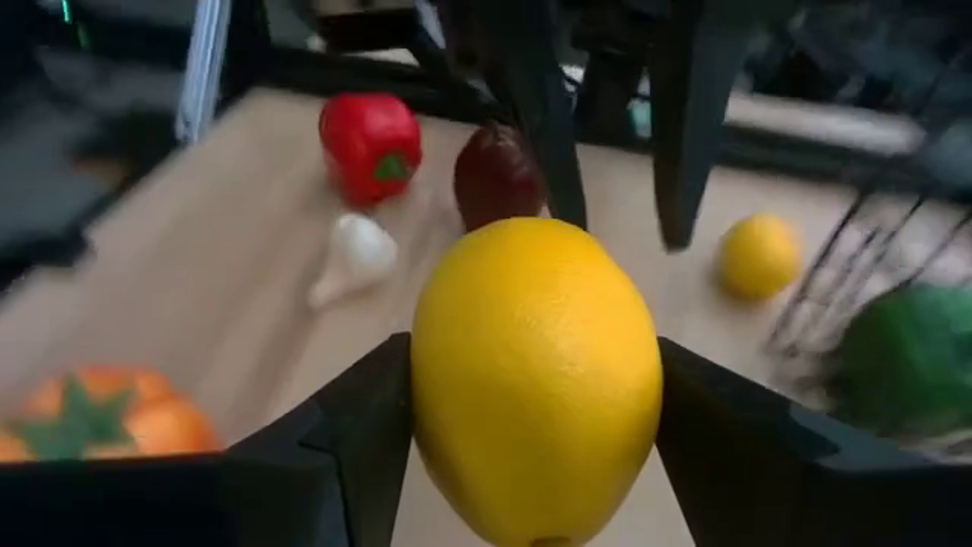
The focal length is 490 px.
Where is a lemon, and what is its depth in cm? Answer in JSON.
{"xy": [538, 365], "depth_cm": 8.0}
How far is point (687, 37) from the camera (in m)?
0.128
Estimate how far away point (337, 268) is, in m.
0.307
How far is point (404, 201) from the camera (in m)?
0.401
